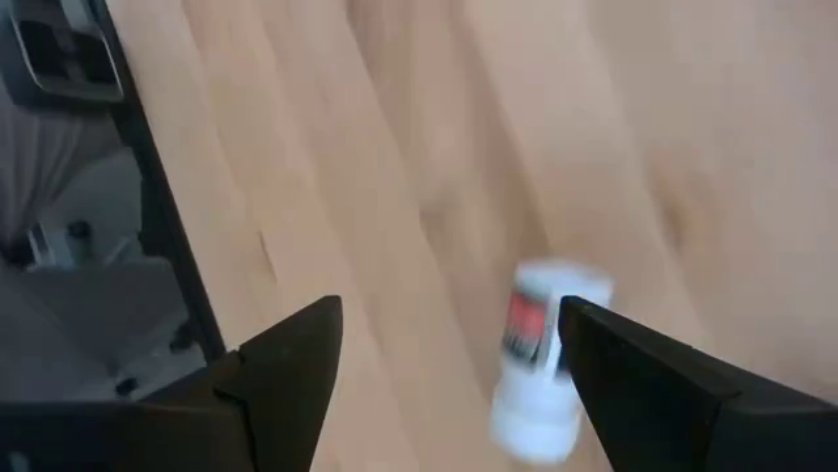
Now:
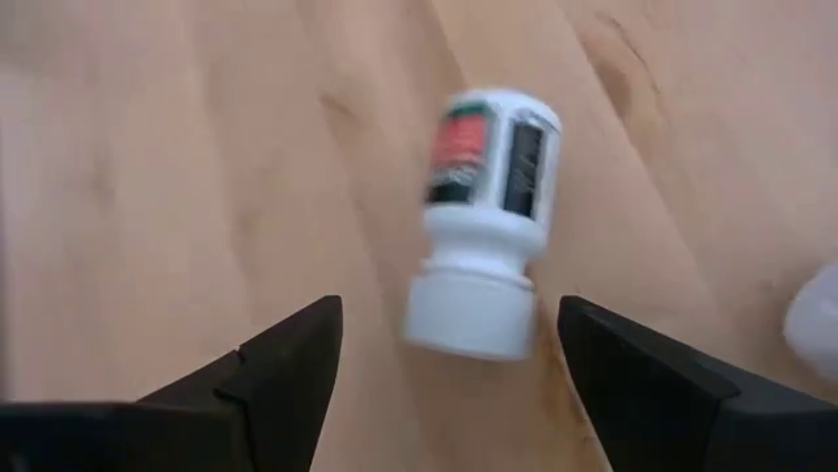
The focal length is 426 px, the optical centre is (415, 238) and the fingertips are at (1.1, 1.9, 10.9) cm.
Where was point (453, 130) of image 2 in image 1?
[522, 308]
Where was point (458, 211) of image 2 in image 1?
[525, 377]
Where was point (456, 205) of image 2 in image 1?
[523, 369]
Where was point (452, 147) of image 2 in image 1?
[521, 324]
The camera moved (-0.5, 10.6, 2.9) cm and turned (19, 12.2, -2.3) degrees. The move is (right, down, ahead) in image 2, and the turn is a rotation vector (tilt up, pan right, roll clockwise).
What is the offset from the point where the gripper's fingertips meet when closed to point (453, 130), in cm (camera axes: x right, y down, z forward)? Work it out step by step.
Same point in image 1: (522, 308)
Lens distortion: small
Without the rotation = (522, 308) rotated by (-19, -12.2, 2.3) degrees = (429, 466)
Shift in y = 466 - 130 = 336 px
Pixels from centre = 466 - 238 = 228 px
Depth = (focal length * move down - pixels from centre * move ahead) / shift = (426 * 10.6 - 228 * 2.9) / 336 = (4515.6 - 661.2) / 336 = 3854.4 / 336 = 11.5 cm
Right of the camera = (x - centre x) * depth / focal length = (453 - 415) * 11.5 / 426 = 1.0 cm
Down from the camera = (y - centre y) * depth / focal length = (130 - 238) * 11.5 / 426 = -2.9 cm
Offset = (right, down, depth) - fingertips = (1.0, -2.9, 11.5) - (1.1, 1.9, 10.9) = (-0.1, -4.8, 0.6) cm
Would the fingertips close on that exact spot? no
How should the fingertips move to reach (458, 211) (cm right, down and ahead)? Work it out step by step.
Same point in image 1: (525, 377)
Lens distortion: small
Without the rotation = (525, 377) rotated by (-19, -12.2, 2.3) degrees = (433, 555)
Shift in y = 555 - 211 = 344 px
Pixels from centre = 555 - 238 = 317 px
Depth = (focal length * move down - pixels from centre * move ahead) / shift = (426 * 10.6 - 317 * 2.9) / 344 = (4515.6 - 919.3) / 344 = 3596.3 / 344 = 10.5 cm
Right of the camera = (x - centre x) * depth / focal length = (458 - 415) * 10.5 / 426 = 1.1 cm
Down from the camera = (y - centre y) * depth / focal length = (211 - 238) * 10.5 / 426 = -0.7 cm
Offset = (right, down, depth) - fingertips = (1.1, -0.7, 10.5) - (1.1, 1.9, 10.9) = (0.0, -2.6, -0.4) cm
Would the fingertips close on that exact spot? no
